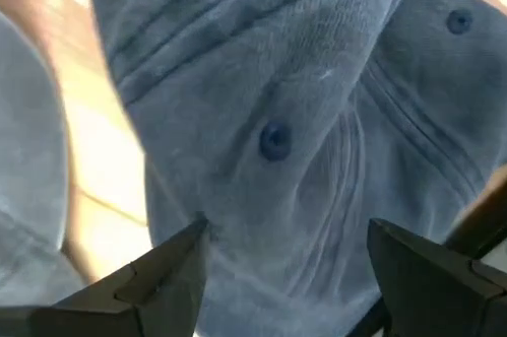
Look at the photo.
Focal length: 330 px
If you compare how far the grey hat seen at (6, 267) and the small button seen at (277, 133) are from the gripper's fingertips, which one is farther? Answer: the grey hat
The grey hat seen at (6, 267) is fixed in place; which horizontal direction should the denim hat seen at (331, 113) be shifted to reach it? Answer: left
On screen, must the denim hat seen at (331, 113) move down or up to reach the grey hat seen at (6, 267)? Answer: down
